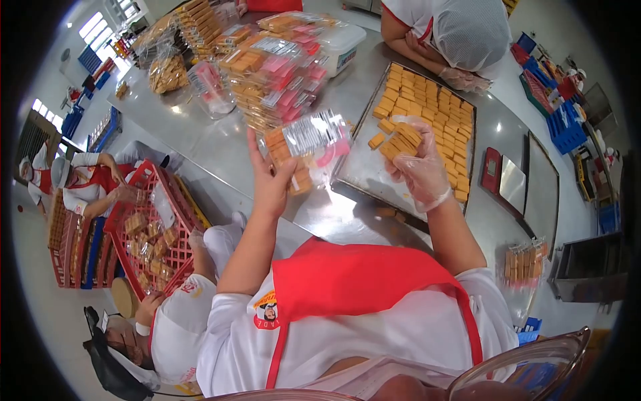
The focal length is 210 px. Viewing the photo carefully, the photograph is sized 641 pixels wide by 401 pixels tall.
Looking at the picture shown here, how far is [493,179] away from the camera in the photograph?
1.408ft

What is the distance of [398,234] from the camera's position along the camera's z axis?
41.9cm

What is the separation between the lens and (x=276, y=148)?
0.969ft

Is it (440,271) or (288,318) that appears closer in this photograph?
(288,318)

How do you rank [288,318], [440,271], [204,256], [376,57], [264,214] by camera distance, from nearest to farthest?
[288,318] < [440,271] < [264,214] < [376,57] < [204,256]

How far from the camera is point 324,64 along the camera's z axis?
0.410 metres

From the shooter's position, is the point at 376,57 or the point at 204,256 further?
the point at 204,256

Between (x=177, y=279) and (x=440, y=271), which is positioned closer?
(x=440, y=271)

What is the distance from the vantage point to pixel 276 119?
36.9 cm

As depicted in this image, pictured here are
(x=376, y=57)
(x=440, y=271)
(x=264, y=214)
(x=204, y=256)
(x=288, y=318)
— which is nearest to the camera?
(x=288, y=318)

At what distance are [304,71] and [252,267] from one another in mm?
396

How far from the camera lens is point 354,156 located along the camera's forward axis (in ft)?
1.409

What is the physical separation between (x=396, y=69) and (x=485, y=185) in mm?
421

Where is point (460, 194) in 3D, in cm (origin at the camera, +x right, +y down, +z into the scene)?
(31.5, -1.9, 40.2)

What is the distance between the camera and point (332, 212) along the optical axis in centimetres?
43.8

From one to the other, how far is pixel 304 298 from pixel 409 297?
12.2 cm

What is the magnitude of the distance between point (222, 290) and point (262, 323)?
0.166 metres

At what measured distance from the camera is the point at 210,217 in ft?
3.915

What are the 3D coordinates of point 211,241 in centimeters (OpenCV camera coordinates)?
(-49.7, 17.0, 78.9)

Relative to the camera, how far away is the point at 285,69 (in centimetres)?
29.9

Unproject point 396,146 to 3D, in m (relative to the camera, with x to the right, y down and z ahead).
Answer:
(0.096, -0.075, 0.256)

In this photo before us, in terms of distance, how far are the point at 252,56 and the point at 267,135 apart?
0.155 meters

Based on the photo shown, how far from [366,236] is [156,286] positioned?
114.9cm
